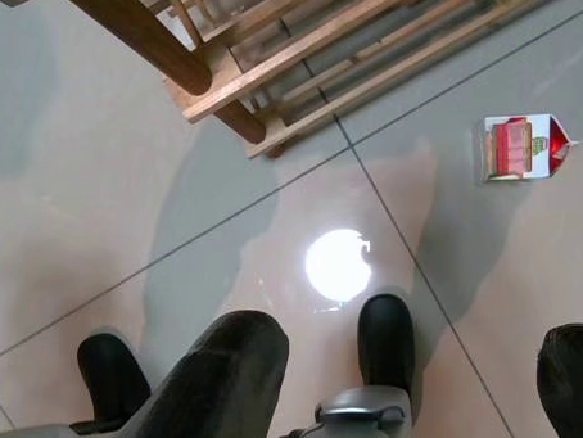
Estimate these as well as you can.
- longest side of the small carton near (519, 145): 103 millimeters
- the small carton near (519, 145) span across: 70 millimeters
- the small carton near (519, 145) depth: 565 millimeters
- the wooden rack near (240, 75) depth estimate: 373 millimeters
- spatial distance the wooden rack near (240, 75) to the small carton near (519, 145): 325 millimeters
